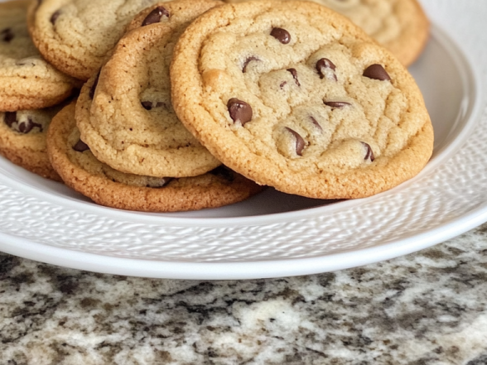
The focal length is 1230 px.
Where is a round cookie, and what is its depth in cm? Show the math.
Pixel: (300, 99)
Edges: (175, 47), (429, 154)
Size in pixels = √((429 − 175)² + (154 − 47)²) = 276 px
Real size ≈ 8.6 cm
Distance from the camera = focal length × real size ÷ size in pixels = 1230 × 8.6 ÷ 276 = 38.3 cm
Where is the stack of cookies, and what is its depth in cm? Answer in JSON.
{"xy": [200, 78], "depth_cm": 37.8}
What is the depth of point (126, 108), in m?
0.381
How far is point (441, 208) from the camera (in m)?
0.366
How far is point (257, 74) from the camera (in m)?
0.390
